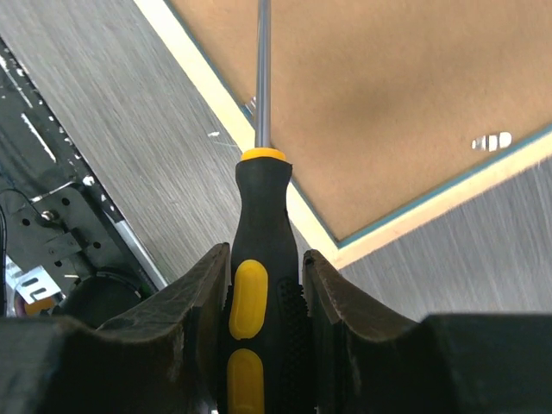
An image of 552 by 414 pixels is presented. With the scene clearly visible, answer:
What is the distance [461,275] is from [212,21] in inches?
10.05

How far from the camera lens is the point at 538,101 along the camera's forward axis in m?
0.234

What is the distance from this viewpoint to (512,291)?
29.3cm

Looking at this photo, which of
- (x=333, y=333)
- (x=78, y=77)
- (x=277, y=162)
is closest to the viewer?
(x=333, y=333)

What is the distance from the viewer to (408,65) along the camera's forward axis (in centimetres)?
23.0

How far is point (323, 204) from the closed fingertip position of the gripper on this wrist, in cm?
12.8

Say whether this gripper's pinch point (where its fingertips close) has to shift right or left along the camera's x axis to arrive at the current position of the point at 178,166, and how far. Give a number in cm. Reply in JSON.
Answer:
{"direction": "left", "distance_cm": 6.7}

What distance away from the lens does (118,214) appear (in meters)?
0.289

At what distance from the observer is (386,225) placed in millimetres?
269

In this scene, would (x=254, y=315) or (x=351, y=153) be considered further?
(x=351, y=153)

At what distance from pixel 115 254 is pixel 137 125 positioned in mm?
104

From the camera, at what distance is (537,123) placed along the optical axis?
0.786 ft

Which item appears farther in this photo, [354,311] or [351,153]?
[351,153]

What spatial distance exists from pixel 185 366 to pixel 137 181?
0.223m

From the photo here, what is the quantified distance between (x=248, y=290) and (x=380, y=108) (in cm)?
17.4

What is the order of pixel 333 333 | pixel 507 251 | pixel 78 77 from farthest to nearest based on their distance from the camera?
pixel 507 251, pixel 78 77, pixel 333 333

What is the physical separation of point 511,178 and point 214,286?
24.1cm

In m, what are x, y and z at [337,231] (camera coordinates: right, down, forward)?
(0.046, 0.018, 0.278)

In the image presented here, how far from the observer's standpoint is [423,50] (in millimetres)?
226

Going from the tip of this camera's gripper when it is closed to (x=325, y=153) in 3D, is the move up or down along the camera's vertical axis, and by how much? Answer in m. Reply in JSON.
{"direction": "up", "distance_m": 0.056}

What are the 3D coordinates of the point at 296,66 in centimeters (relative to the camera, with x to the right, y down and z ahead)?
(1.3, -8.8, 23.4)

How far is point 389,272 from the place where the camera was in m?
0.293

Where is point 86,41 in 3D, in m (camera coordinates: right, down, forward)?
(-0.124, -0.108, 0.243)

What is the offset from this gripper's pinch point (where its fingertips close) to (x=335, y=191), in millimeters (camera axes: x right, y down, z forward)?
(46, -31, 116)

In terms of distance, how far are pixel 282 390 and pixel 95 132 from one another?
0.775 ft

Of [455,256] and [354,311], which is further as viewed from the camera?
[455,256]

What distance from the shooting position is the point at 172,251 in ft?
0.979
